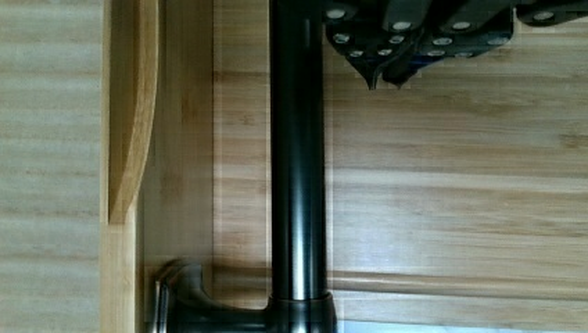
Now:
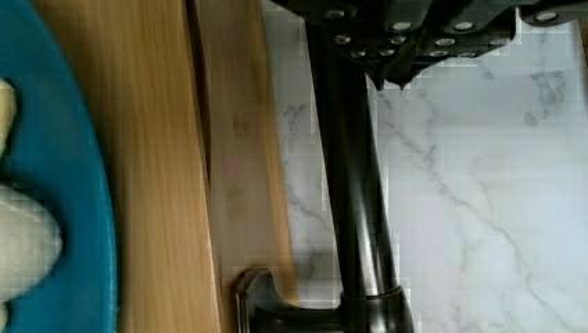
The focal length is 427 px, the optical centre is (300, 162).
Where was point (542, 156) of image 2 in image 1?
[72, 187]
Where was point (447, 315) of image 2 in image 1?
out of view
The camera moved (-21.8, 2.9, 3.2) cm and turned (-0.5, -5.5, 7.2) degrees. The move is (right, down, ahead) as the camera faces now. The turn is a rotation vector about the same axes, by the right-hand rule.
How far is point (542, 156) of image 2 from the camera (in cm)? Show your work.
Same point in image 1: (72, 187)
Lens distortion: small
With the camera's turn undone = (72, 187) rotated by (0.5, 5.5, -7.2) degrees = (127, 207)
Shift in x = 127 - 542 = -415 px
Pixels from centre = 127 - 300 = -173 px
Depth = (focal length * move right - pixels from centre * move ahead) / shift = (427 * (-21.8) - (-173) * 3.2) / (-415) = (-9308.6 - (-553.6)) / (-415) = -8755 / (-415) = 21.1 cm
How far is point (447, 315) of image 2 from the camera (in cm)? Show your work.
Same point in image 1: out of view, so can't triangulate
Depth by eye ≈ 21.6 cm
